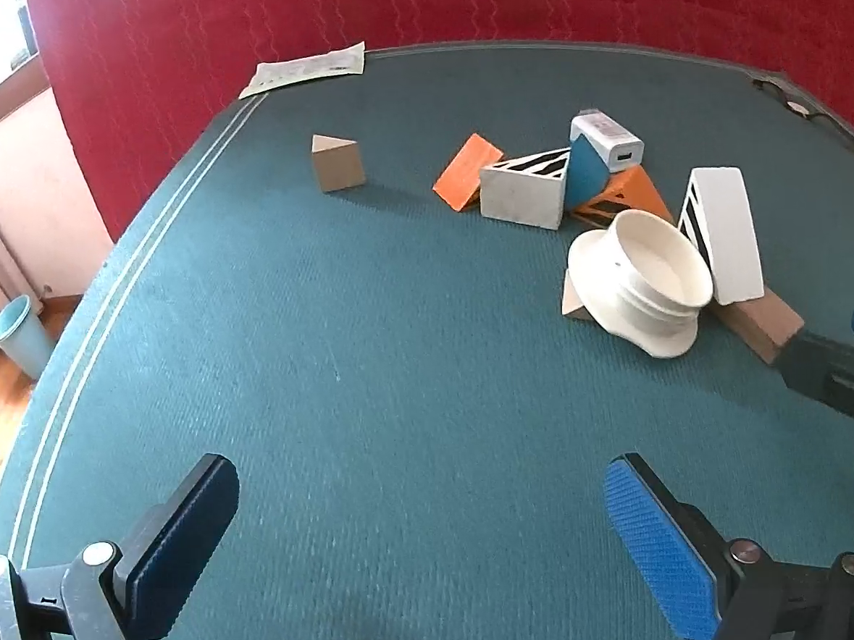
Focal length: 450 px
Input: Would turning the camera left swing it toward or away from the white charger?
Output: away from
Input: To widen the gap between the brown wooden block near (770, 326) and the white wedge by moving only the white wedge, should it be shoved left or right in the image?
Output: left
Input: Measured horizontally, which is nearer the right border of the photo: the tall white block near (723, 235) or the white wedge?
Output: the tall white block
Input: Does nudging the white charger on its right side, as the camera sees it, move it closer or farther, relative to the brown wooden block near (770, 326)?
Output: farther
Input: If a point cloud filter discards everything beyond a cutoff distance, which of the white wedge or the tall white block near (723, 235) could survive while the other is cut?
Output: the tall white block
